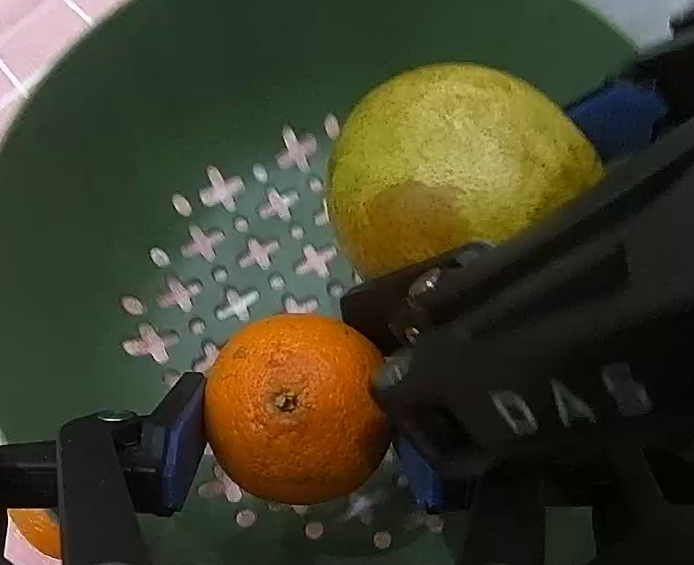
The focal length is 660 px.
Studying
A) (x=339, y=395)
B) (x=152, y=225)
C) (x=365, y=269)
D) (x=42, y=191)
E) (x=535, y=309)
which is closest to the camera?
(x=535, y=309)

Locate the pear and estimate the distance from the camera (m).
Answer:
(453,164), 0.127 m

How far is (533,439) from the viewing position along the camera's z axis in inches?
2.87

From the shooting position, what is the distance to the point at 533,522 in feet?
0.246

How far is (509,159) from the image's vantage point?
12.6 cm

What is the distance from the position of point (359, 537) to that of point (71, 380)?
9.7 centimetres

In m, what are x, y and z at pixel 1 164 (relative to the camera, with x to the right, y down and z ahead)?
(-0.089, -0.029, 0.152)

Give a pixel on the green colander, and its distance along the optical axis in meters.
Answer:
[145,82], 0.190 meters

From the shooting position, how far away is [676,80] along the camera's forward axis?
0.133m

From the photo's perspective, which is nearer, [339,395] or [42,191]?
[339,395]

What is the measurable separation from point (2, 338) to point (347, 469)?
89 mm

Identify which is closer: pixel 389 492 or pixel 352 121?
pixel 352 121

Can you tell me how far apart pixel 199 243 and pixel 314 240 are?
4.0 centimetres

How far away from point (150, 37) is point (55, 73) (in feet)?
0.111

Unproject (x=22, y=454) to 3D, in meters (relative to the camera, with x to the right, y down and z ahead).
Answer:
(-0.050, 0.028, 0.092)

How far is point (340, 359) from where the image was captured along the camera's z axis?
125 millimetres

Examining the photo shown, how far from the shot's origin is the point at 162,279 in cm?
21.9

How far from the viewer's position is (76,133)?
0.175 meters

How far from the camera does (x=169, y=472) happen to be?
10.0 centimetres
